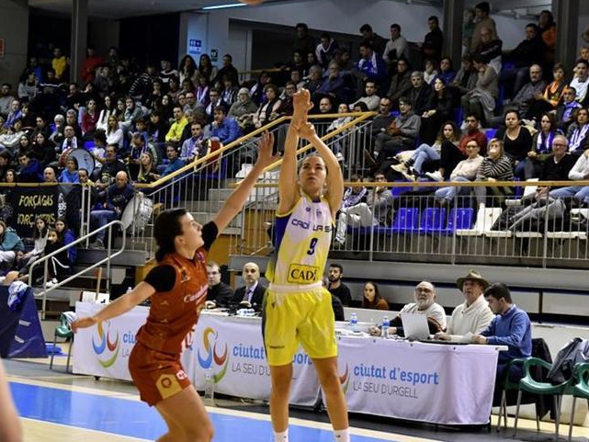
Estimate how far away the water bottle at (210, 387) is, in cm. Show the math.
Endpoints: (209, 369), (210, 405)
True size ~ 36.9 cm
Apparent size = sqrt((210 - 209)**2 + (405 - 369)**2) = 36 px
Focal length ~ 1200 px
Distance = focal length * true size / apparent size = 1200 * 36.9 / 36 = 1230.0 cm
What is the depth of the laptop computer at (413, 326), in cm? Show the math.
Endpoints: (402, 327), (428, 327)
True size ~ 24.0 cm
Apparent size = 428 - 402 = 26 px
Distance = focal length * true size / apparent size = 1200 * 24.0 / 26 = 1107.7 cm
